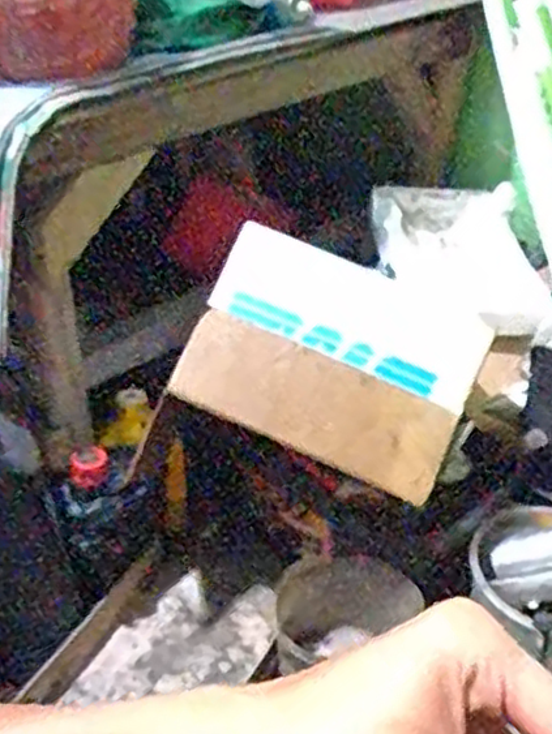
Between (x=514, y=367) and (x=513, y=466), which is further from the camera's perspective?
(x=514, y=367)

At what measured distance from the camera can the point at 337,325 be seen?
0.81 m

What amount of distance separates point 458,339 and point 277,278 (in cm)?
18.9

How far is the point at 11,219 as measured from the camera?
735mm

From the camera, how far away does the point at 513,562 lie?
871mm

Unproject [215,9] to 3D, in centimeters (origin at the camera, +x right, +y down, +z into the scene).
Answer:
(-5.9, -35.2, 80.2)

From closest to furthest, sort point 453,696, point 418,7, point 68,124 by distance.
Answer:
point 453,696 → point 68,124 → point 418,7

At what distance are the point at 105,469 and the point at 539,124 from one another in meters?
0.68

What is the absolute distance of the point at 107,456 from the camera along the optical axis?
0.90m

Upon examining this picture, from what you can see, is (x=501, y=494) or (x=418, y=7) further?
(x=418, y=7)

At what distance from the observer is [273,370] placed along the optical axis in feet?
2.49

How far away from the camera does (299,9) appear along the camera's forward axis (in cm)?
85.5

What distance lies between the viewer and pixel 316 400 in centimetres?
76.0

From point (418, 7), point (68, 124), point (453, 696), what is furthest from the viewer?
point (418, 7)

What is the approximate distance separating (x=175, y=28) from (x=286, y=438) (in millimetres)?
408

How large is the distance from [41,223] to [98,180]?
0.223 feet

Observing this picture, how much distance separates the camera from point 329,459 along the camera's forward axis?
761 millimetres

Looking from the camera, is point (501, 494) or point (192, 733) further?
point (501, 494)

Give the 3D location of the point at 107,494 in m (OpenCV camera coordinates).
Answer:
(-0.184, 0.140, 0.898)

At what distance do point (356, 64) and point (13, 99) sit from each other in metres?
0.44

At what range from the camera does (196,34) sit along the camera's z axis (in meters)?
0.80

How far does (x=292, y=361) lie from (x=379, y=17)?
1.514 feet

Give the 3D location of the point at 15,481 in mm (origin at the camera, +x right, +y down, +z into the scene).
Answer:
(-273, 120, 856)
